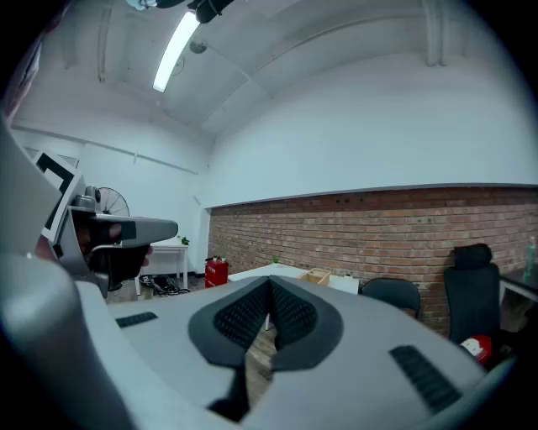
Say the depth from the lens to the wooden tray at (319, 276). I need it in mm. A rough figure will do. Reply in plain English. Looking through the camera, the wooden tray at (319, 276) is about 690 millimetres away.
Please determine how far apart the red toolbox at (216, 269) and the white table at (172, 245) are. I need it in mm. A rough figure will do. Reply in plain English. The straight-line distance between the red toolbox at (216, 269) and the white table at (172, 245) is 694 millimetres.
